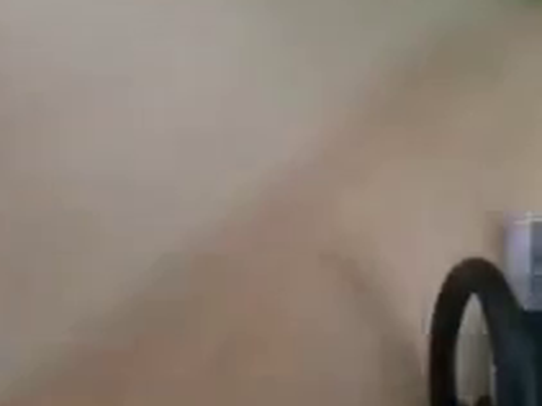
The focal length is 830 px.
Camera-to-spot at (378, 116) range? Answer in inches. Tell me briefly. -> Close to 4.4 inches.
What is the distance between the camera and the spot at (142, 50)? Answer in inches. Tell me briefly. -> It's 3.9 inches away.
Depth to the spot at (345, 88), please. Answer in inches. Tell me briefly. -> About 4.3 inches.
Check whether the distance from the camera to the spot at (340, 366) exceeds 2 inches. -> yes
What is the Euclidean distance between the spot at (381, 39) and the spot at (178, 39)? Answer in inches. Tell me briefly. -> Roughly 1.0 inches.
